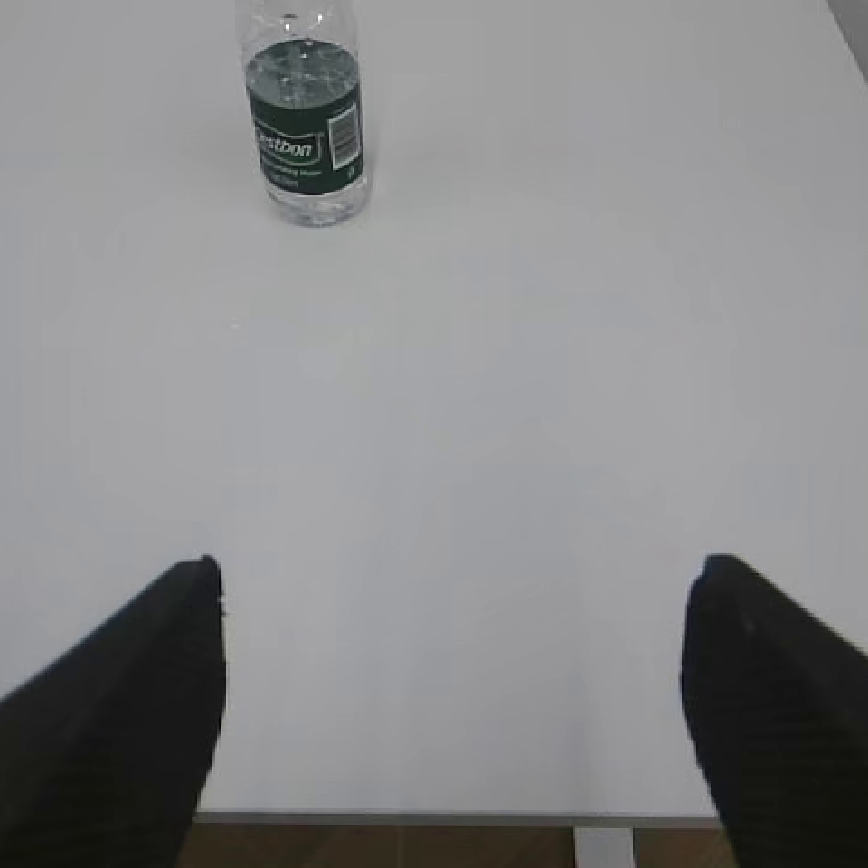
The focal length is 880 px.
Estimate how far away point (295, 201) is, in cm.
48.2
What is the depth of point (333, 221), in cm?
49.9
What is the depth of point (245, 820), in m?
0.317
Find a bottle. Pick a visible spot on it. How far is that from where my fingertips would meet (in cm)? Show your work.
Where the fingertips would meet: pixel (447, 587), depth ≈ 12.1 cm
Bottle: pixel (301, 67), depth ≈ 42.0 cm
Forward = object depth - fingertip depth = 42.0 - 12.1 = 29.9 cm
Right of the fingertips ≈ -7.2 cm
Down from the fingertips ≈ -18.3 cm
Distance = √(forward² + right² + down²) = √(29.9² + (-7.2)² + (-18.3)²) = 35.8 cm
